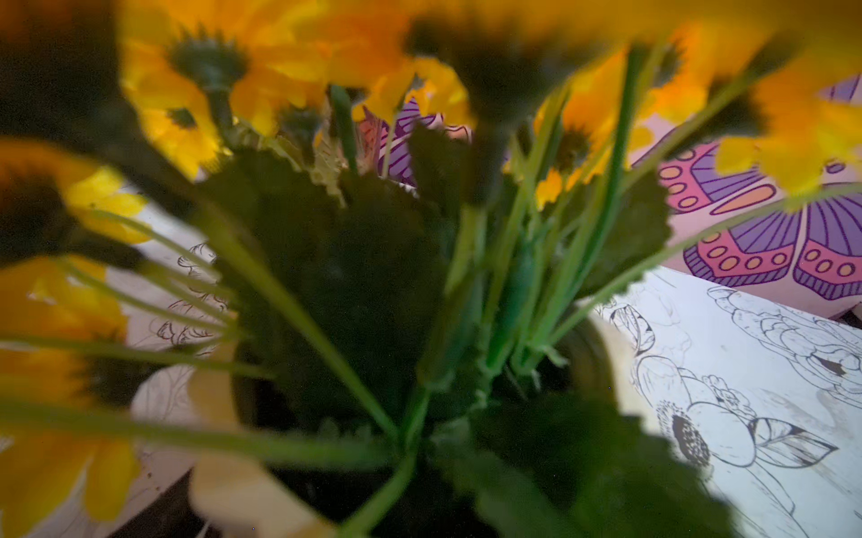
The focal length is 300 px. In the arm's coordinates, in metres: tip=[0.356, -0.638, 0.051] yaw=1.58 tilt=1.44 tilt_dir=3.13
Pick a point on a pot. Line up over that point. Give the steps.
Pot: at (240, 497)
Going straight down, the gripper lands at: (404, 484)
Offset right in the image ≈ -0.033 m
Offset up in the image ≈ -0.031 m
Image right, in the arm's axes = (cos(yaw), sin(yaw)) = (cos(1.58), sin(1.58)) = (-0.009, 1.000)
Image up, in the arm's axes = (-sin(yaw), cos(yaw)) = (-1.000, -0.009)
Move = offset right * image right + offset up * image up = -0.033 * (-0.009, 1.000) + (-0.031) * (-1.000, -0.009) = (0.031, -0.033) m
Goal = tip + move = (0.356, -0.638) + (0.031, -0.033) = (0.387, -0.671) m
Length of the move = sqrt(0.031^2 + (-0.033)^2) = 0.045 m
Lined up before the move (within 0.02 m)? 0.045 >= 0.02, so no
